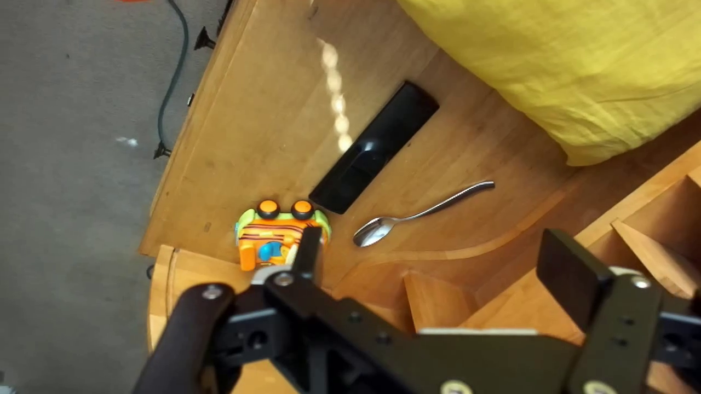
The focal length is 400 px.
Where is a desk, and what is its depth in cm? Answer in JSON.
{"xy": [247, 143], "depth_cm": 45.9}
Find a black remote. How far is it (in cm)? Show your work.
Pixel: (377, 148)
Edge pixels: (325, 209), (425, 90)
Size in the image = √((425 - 325)² + (209 - 90)²) = 155 px
Actual size ≈ 19.0 cm
Distance = focal length × actual size / size in the image = 400 × 19.0 / 155 = 49.0 cm
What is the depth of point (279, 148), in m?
0.469
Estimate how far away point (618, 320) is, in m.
0.091
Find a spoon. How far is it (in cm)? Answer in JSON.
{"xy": [374, 231], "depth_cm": 56.6}
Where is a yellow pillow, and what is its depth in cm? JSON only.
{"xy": [580, 65], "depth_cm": 33.5}
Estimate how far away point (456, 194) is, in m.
0.550
